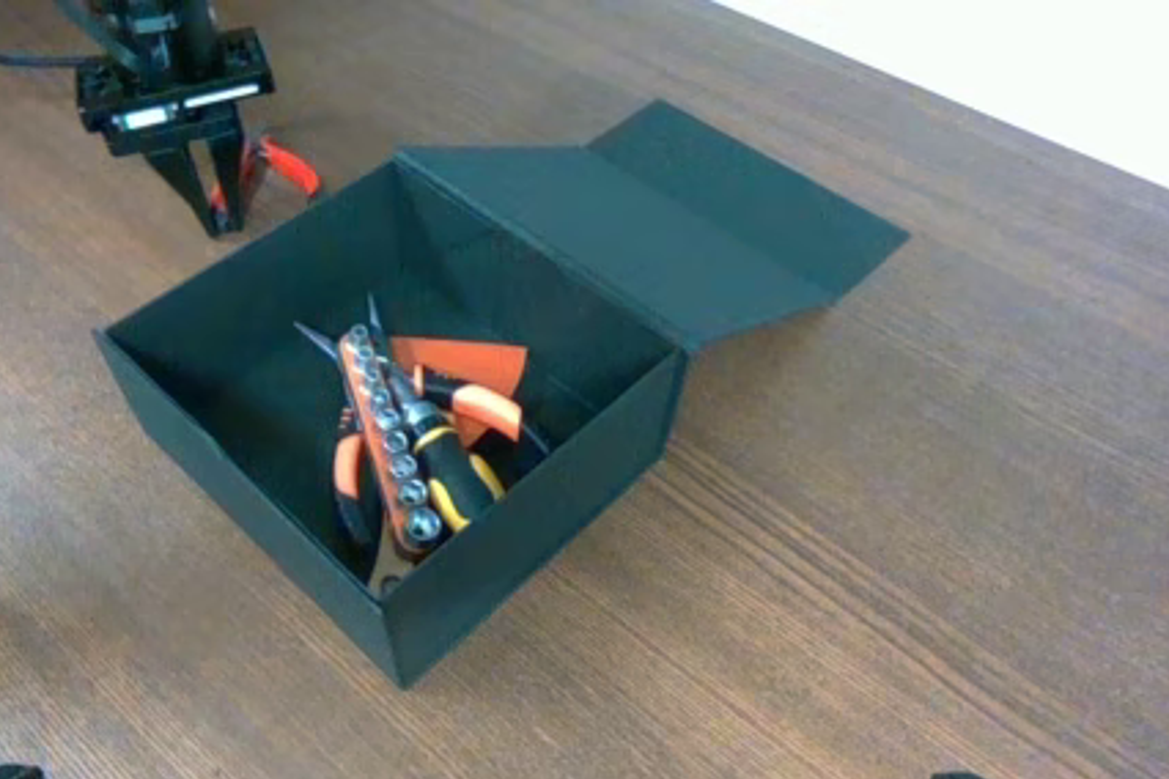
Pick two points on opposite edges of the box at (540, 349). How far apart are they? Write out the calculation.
Real size ≈ 21.1 cm
Edge pixels: (379, 170), (647, 468)
Apparent size = √((647 − 379)² + (468 − 170)²) = 401 px
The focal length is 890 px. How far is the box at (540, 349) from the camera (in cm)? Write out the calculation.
Depth = focal length × real size ÷ apparent size = 890 × 21.1 ÷ 401 = 46.8 cm
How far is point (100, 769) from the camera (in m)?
0.375
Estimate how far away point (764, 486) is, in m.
0.451
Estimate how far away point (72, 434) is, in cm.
47.2
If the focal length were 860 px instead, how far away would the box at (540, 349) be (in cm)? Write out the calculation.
Depth = focal length × real size ÷ apparent size = 860 × 21.1 ÷ 401 = 45.3 cm
